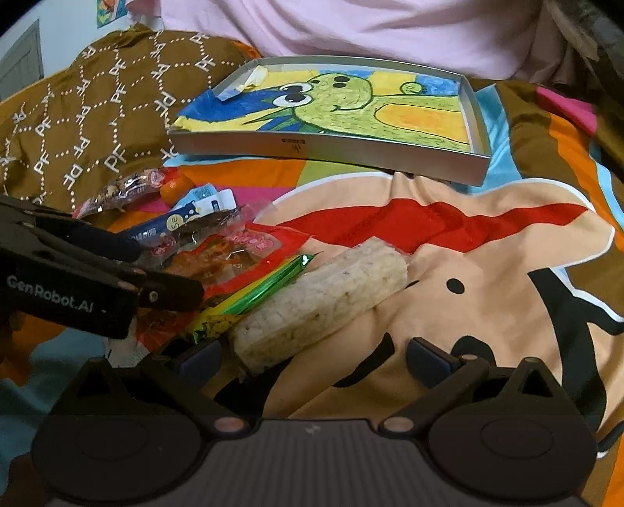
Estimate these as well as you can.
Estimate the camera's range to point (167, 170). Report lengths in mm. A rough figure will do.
264 mm
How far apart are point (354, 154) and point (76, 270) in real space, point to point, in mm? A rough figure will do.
234 mm
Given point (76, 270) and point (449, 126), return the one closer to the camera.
Point (76, 270)
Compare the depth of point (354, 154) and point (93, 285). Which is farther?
Point (354, 154)
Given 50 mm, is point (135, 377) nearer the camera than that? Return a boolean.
False
